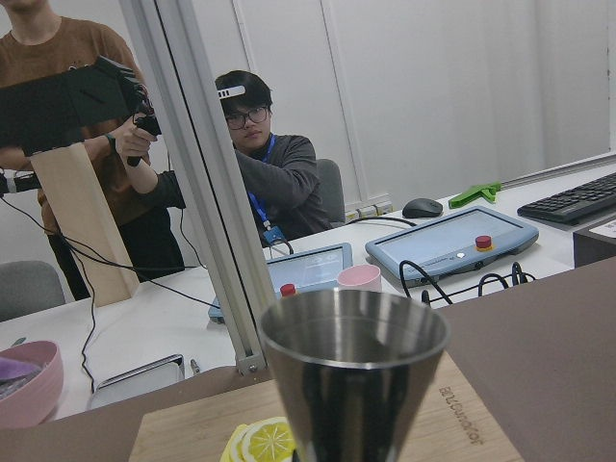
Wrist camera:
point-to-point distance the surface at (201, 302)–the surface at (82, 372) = 27 cm
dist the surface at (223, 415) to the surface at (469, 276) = 54 cm
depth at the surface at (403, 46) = 228 cm
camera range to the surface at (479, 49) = 233 cm
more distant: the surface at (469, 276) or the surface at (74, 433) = the surface at (469, 276)
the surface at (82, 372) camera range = 84 cm
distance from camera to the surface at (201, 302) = 100 cm
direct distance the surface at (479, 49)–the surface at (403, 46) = 41 cm
